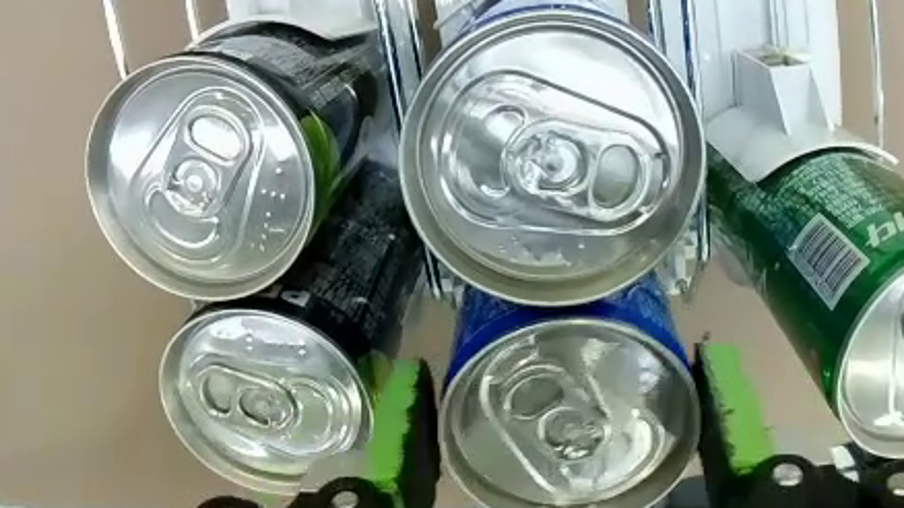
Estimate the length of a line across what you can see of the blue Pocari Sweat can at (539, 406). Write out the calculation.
Real span ≈ 4.9 cm
Edges: (443, 412), (696, 398)
Span in the image = √((696 - 443)² + (412 - 398)²) = 253 px
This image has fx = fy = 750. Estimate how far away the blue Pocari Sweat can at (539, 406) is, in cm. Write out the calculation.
Distance from the camera = focal length × real span / span in the image = 750 × 4.9 / 253 = 14.5 cm
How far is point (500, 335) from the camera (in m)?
0.14
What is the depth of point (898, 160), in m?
0.27
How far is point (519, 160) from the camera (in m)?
0.12
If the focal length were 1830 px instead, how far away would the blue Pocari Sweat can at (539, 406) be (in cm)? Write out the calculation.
Distance from the camera = focal length × real span / span in the image = 1830 × 4.9 / 253 = 35.4 cm
